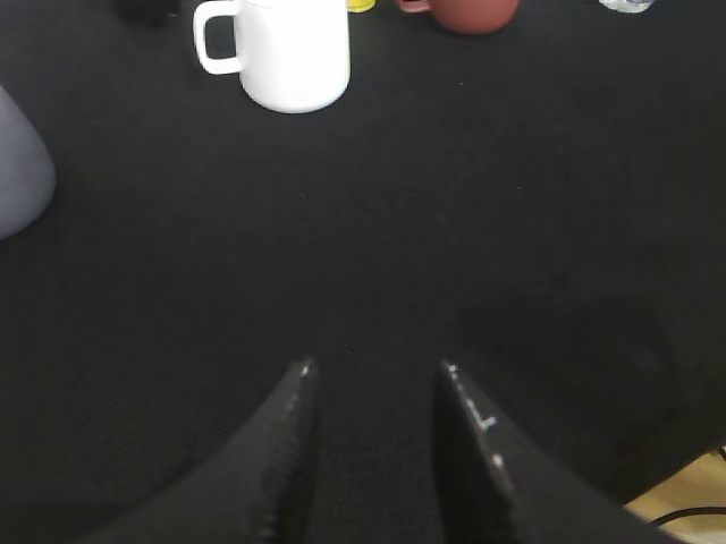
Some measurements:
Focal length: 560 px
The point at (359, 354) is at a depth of 30.3 cm.
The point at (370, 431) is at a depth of 27.6 cm.
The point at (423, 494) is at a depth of 25.9 cm.
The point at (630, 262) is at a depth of 35.0 cm.
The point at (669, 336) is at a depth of 31.7 cm.
